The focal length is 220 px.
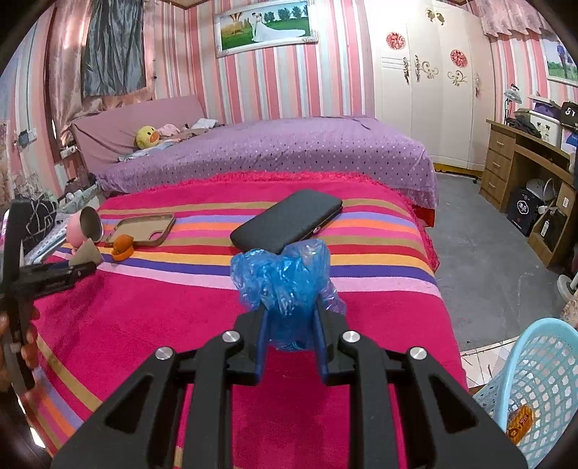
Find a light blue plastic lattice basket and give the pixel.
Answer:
(535, 390)

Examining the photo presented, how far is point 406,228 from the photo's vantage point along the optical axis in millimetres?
280

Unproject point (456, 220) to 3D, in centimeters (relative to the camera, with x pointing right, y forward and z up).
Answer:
(113.9, 120.3, 11.4)

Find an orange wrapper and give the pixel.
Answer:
(518,426)

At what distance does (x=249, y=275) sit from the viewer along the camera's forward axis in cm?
11.1

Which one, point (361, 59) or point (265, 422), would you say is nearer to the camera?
point (265, 422)

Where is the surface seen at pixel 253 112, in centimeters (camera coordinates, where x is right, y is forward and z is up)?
(-48.3, 261.7, 166.5)

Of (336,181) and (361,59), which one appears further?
(361,59)

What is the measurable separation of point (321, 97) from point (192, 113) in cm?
169.2

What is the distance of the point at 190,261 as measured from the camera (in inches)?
10.23

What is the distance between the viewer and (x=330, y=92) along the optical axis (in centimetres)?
233.0

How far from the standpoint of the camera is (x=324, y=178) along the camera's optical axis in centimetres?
41.3

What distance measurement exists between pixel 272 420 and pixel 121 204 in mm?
553

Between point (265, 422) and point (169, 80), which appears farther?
point (169, 80)

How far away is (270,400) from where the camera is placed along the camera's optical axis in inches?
4.85

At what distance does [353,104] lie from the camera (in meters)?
2.362

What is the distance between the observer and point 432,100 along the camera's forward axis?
1.621 meters

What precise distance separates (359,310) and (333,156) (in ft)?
2.704

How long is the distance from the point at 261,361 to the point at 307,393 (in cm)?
9.1
